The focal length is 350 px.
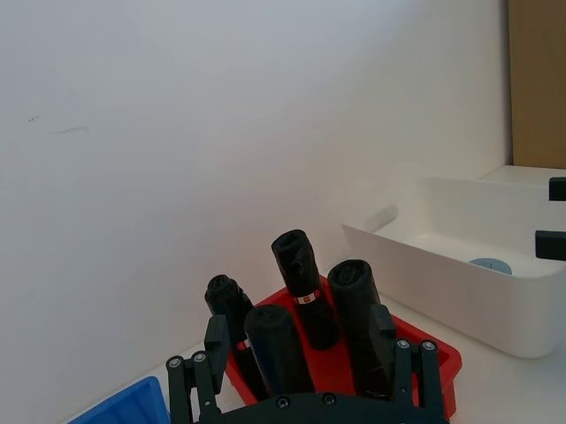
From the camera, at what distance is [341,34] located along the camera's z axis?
22.30 inches

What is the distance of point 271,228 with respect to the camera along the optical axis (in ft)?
1.863

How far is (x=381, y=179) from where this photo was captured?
66.3 centimetres

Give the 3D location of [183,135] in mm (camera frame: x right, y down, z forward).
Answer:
(-138, -98, 477)

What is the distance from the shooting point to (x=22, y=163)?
1.301 feet

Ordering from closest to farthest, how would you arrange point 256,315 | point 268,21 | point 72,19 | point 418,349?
1. point 418,349
2. point 256,315
3. point 72,19
4. point 268,21

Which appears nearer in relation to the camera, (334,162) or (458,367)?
(458,367)

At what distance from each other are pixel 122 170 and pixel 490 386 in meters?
0.487

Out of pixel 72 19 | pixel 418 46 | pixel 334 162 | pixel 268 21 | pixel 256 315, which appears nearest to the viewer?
pixel 256 315

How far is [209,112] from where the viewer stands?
48.8 cm

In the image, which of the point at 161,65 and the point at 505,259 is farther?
the point at 505,259

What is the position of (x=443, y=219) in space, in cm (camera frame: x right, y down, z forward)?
(27.3, 2.2, 59.6)

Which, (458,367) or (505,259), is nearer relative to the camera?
(458,367)

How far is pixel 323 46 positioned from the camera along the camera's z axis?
0.554 meters

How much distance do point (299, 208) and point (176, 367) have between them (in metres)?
0.442

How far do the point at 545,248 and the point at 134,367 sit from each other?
516 mm

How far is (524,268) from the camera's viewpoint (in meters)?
0.486

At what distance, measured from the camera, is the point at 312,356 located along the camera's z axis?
1.470ft

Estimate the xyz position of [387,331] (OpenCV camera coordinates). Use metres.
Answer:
(0.050, 0.060, 0.167)

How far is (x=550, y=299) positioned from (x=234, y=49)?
1.549 ft

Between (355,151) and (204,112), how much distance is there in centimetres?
27.4

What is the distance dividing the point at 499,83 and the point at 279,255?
715mm

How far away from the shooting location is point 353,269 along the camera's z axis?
31.6 cm
